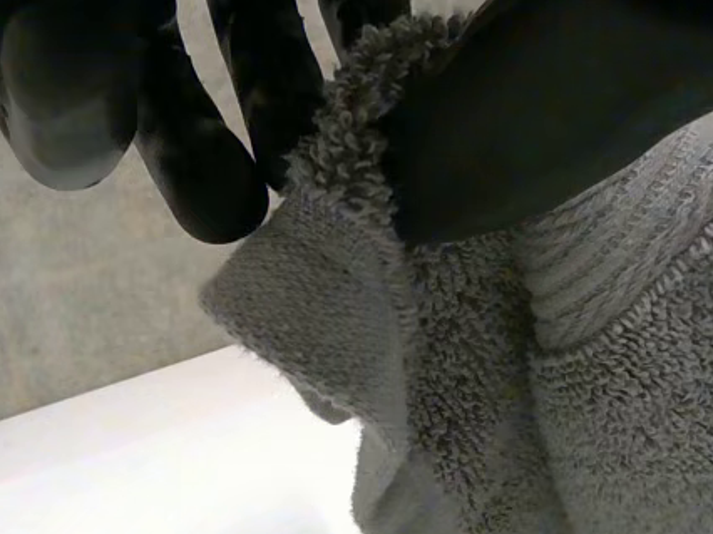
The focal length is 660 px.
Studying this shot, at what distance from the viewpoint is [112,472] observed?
45.7 cm

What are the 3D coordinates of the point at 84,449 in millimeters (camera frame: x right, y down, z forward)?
(-216, 145, 510)

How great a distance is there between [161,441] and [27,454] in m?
0.136

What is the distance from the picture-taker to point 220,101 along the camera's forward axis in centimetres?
63.2

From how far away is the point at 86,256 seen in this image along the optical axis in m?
0.629

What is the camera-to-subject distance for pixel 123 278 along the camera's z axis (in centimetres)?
64.1

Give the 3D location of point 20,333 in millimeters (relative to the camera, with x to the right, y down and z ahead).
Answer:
(-330, 66, 629)

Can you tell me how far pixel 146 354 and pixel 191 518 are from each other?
0.313m

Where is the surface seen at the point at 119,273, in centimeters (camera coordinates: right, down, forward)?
(-23.4, 0.7, 63.9)

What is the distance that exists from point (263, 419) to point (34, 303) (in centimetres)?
29.7

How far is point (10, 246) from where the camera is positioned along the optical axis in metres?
0.611

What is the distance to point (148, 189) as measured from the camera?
24.76 inches

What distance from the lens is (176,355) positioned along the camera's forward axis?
666 mm

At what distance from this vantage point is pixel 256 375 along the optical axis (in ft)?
1.873

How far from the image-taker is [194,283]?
2.160 ft
